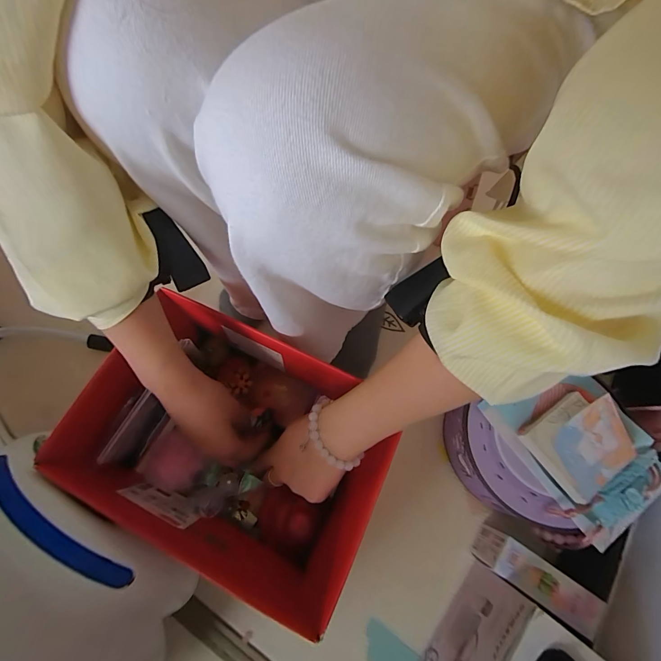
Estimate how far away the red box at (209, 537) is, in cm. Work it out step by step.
Endpoints: (91, 378), (360, 545)
Real span ≈ 33.1 cm
Apparent span = √((360 − 91)² + (545 − 378)²) = 317 px
Focal length ≈ 350 px
Depth = focal length × real span ÷ apparent span = 350 × 33.1 ÷ 317 = 36.5 cm
